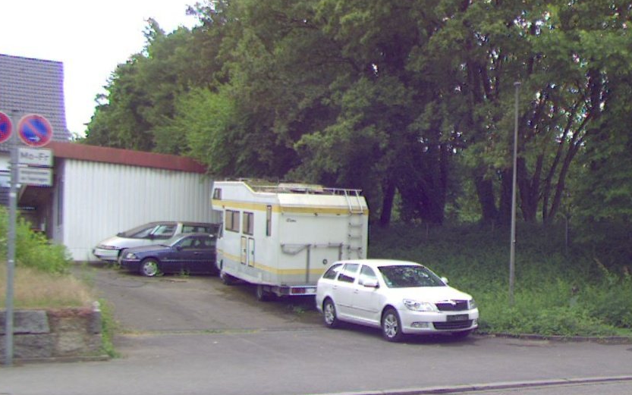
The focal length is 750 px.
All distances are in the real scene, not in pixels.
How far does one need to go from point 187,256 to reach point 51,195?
8932mm

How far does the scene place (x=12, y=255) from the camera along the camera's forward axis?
17.2 m

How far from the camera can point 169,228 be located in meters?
27.8

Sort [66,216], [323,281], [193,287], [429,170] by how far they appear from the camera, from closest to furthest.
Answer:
[323,281], [193,287], [429,170], [66,216]

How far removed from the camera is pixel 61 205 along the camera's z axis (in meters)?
28.6

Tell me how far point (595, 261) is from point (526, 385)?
34.8 feet

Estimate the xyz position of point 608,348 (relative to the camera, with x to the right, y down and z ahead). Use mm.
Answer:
(4977, 2462, 12061)

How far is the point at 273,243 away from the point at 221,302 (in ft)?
6.04

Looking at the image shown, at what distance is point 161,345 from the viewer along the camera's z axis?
12078 mm

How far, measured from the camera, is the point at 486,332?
14025mm

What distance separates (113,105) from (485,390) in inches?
2307

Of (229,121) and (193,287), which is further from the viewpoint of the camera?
(229,121)

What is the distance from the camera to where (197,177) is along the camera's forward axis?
99.9 feet

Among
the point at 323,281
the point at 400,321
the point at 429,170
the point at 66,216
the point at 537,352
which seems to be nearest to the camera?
the point at 537,352

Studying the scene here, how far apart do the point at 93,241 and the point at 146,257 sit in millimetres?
3139

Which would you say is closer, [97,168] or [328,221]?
[328,221]

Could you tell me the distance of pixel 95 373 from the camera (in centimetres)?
934

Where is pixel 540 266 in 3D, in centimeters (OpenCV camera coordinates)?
(577, 170, 1853)

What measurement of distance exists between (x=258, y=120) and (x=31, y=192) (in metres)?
17.5

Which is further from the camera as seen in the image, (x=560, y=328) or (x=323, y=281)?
(x=323, y=281)

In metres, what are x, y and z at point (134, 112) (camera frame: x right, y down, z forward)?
(-13.06, -5.89, 58.52)

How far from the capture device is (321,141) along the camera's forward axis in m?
19.9

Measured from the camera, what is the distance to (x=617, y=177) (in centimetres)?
1677
